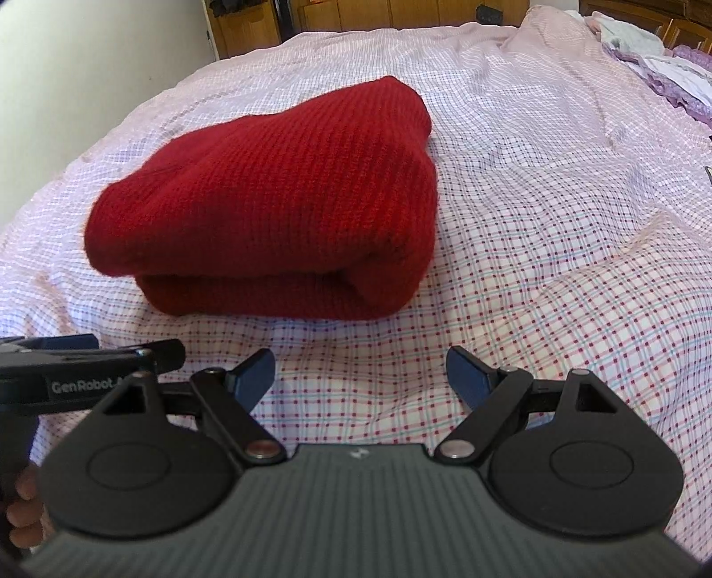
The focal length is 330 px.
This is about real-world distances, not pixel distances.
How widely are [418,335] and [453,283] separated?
0.037 metres

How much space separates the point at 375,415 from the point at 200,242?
11.0 cm

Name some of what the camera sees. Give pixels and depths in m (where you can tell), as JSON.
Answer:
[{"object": "wall", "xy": [89, 66]}, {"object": "pink checked sheet", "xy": [556, 248], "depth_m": 0.180}]

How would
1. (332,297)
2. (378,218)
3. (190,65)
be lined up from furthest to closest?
(190,65) → (332,297) → (378,218)

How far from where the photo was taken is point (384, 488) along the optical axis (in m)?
0.049

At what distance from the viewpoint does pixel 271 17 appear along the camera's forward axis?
2425 mm

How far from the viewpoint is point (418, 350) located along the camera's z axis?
0.525ft

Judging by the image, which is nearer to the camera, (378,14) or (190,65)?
(378,14)

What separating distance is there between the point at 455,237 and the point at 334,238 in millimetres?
98

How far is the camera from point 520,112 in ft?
1.160

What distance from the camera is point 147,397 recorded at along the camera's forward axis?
68 millimetres

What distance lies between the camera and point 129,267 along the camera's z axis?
141 millimetres

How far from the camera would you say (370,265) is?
14.0 centimetres

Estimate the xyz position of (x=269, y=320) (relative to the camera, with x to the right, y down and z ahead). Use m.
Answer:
(-0.052, 0.023, 0.183)

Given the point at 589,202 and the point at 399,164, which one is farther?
the point at 589,202

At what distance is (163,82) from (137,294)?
3203 mm

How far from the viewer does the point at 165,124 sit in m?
0.576

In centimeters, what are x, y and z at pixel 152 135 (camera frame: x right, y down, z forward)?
(-42.8, -29.8, 53.6)
